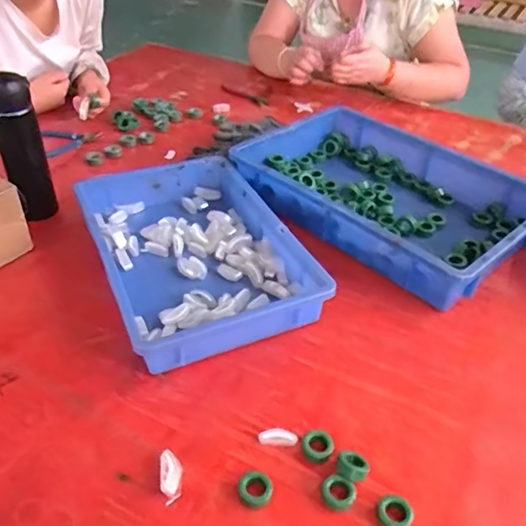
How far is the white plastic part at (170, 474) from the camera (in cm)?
48.8
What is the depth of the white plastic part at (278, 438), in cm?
52.4
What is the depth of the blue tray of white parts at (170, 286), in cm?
72.2
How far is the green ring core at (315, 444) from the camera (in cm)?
51.3
